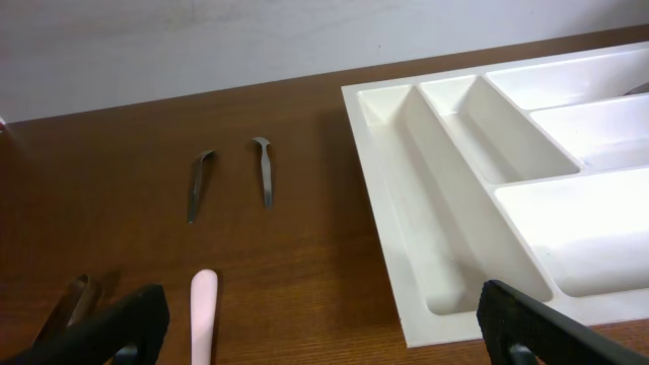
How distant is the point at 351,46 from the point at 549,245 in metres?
0.440

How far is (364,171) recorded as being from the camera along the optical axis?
11.31 inches

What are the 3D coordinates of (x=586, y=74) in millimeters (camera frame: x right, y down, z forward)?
(333, -139, 416)

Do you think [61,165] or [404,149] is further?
[61,165]

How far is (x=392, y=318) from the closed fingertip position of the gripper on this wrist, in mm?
166

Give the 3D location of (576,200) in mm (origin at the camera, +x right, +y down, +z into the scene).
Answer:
(199, 13, 259)

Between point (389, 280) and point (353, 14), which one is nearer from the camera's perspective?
point (389, 280)

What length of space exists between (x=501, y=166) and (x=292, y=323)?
26.6 centimetres

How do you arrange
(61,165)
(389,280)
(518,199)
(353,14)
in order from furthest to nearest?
(353,14), (61,165), (518,199), (389,280)

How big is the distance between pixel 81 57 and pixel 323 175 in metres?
0.471

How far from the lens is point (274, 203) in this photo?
34.8 cm

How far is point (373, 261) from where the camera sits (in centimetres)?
27.9

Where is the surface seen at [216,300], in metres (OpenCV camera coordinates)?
(-0.089, 0.096, 0.267)

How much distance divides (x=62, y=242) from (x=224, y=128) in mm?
237

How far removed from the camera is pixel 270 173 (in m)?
0.385

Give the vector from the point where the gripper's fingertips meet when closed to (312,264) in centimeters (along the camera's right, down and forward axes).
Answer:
(-1.0, 3.6, 18.9)

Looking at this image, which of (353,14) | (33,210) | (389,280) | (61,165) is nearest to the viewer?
(389,280)

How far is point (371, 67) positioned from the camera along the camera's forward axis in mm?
584

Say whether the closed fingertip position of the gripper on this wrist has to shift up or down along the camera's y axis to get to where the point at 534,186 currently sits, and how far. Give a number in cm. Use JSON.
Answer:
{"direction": "up", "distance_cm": 3.2}

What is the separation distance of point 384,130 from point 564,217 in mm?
222

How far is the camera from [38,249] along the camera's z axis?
337 millimetres

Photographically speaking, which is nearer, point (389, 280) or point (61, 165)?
point (389, 280)

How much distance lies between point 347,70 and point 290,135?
0.713 feet

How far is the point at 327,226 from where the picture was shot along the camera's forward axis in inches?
12.39

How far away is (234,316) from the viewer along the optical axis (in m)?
0.255

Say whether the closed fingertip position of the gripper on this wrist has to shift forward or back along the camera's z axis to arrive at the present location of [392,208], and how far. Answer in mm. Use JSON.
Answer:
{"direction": "forward", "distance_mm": 154}

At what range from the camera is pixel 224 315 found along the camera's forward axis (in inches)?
10.10
